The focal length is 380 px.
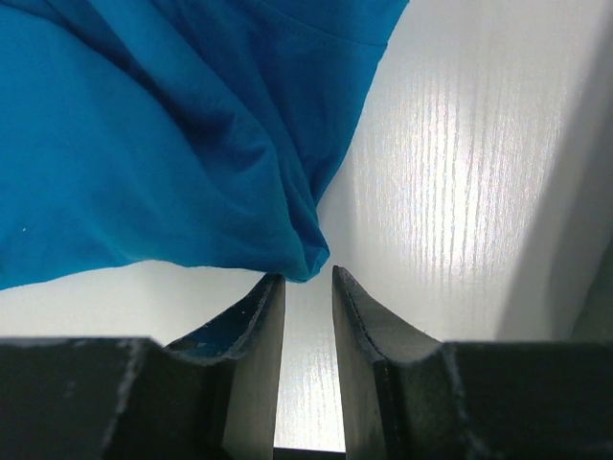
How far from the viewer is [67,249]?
214 mm

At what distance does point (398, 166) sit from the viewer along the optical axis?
0.179 m

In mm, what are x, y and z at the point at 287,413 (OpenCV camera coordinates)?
(-15, 119, 245)

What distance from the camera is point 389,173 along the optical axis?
0.181m

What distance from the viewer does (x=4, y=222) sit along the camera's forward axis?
21.4 cm

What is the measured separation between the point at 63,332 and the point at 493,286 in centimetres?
26.4

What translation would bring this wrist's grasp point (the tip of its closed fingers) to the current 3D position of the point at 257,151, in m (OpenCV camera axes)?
(-0.022, -0.052, 0.013)

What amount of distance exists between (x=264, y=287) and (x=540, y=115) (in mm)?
142

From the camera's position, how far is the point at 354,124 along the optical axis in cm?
17.2

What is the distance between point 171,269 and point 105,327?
6.7cm

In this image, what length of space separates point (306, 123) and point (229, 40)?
0.157 ft

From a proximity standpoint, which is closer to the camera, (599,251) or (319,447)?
(599,251)

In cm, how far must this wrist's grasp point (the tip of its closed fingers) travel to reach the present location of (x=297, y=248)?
2.1

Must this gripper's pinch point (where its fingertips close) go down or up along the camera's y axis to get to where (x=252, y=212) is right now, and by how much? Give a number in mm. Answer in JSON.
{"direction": "up", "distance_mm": 26}

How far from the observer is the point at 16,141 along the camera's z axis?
19.3 centimetres

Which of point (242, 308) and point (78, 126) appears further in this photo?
point (78, 126)

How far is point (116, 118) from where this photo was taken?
0.171 m

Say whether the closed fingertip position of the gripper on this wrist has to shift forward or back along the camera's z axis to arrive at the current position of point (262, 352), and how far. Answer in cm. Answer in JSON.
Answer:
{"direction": "back", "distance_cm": 6.8}

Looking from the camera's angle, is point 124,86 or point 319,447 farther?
point 319,447

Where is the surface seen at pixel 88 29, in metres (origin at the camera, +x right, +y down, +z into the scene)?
(-0.099, -0.091, 0.165)

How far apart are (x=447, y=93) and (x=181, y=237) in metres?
0.139

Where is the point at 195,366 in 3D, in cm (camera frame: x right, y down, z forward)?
(-1.3, 1.5, 4.2)

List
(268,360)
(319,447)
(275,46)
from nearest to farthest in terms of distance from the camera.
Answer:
(268,360)
(275,46)
(319,447)

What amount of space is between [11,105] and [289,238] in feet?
0.511

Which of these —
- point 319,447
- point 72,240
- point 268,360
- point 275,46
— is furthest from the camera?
point 319,447

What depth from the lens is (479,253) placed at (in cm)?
18.8

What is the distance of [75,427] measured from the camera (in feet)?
0.098
